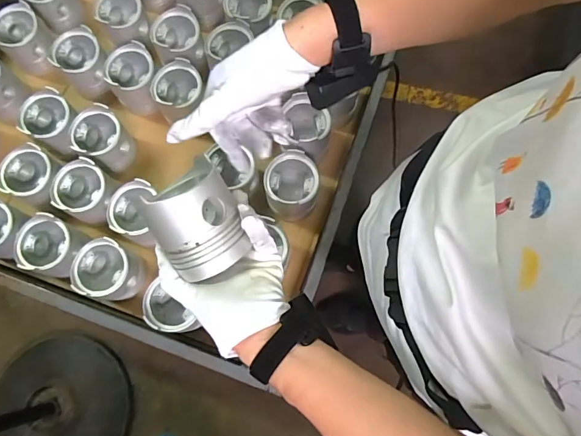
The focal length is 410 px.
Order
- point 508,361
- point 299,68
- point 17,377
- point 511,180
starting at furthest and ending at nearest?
point 17,377 > point 299,68 > point 508,361 > point 511,180

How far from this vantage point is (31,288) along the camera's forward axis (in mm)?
613

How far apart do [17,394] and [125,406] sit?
0.28 meters

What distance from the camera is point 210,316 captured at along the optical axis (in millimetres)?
375

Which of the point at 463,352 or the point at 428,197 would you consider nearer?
the point at 463,352

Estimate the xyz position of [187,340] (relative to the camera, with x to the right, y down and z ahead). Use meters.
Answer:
(-0.150, 0.178, 0.587)

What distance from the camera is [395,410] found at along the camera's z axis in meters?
0.33

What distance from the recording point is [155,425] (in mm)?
1164

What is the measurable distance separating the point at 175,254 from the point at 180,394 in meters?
0.97

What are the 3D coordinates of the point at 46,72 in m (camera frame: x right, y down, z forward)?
(-0.452, -0.268, 0.760)

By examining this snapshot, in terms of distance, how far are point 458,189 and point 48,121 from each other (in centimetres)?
67.8

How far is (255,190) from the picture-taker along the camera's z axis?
0.67 metres

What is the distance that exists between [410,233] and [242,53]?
8.58 inches

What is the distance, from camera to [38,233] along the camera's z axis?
636 mm

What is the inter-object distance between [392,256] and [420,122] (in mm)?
1094

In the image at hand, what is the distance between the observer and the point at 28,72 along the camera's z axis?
74.7 cm

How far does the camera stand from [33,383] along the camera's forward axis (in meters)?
1.11

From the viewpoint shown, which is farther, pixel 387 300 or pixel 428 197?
pixel 387 300

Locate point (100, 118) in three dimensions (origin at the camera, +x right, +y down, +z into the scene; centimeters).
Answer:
(-31.9, -16.7, 69.0)

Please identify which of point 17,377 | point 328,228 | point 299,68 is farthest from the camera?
point 17,377

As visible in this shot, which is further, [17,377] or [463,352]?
[17,377]

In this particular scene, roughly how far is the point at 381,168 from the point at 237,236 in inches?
34.92

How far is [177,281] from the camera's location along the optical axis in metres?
0.40
